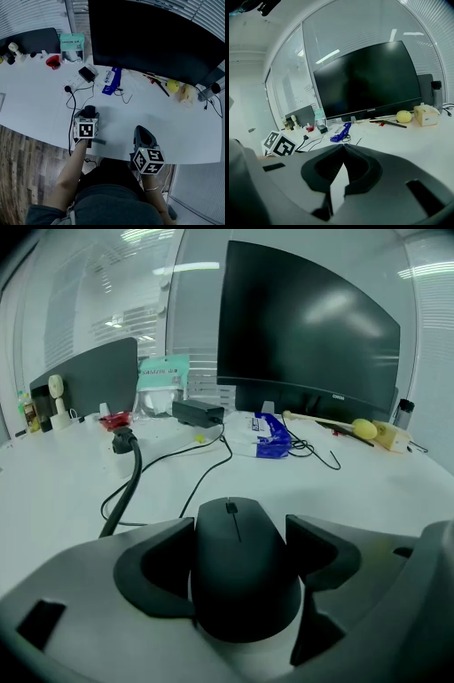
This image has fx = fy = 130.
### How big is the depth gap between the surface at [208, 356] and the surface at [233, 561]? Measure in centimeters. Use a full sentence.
The surface at [208, 356] is more remote from the camera than the surface at [233, 561] by 28.2 centimeters.

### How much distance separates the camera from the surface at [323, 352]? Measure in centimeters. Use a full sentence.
The range from the camera to the surface at [323, 352] is 20.7 centimeters.

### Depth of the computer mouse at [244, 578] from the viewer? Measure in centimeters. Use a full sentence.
From where the picture was taken, the computer mouse at [244, 578] is about 5.8 centimeters away.

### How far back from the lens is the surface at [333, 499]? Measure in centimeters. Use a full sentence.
The estimated depth of the surface at [333, 499] from the camera is 13.0 centimeters.

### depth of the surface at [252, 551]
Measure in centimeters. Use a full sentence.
From the viewpoint of this photo, the surface at [252, 551] is 7.5 centimeters away.

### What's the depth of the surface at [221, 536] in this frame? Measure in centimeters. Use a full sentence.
The estimated depth of the surface at [221, 536] from the camera is 8.7 centimeters.

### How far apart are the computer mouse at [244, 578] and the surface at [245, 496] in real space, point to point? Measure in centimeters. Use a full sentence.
In the real scene, the computer mouse at [244, 578] and the surface at [245, 496] are separated by 8.7 centimeters, point to point.

